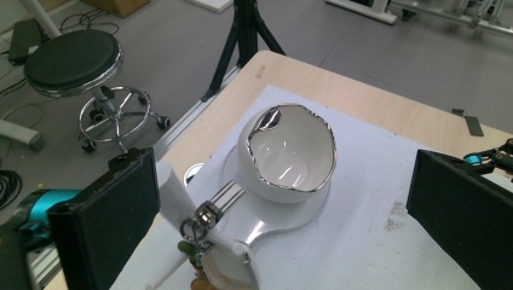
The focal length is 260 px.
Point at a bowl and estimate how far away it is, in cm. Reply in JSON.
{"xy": [286, 141], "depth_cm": 39.5}
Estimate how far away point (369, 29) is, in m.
1.698
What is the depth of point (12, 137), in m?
1.187
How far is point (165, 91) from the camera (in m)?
1.418
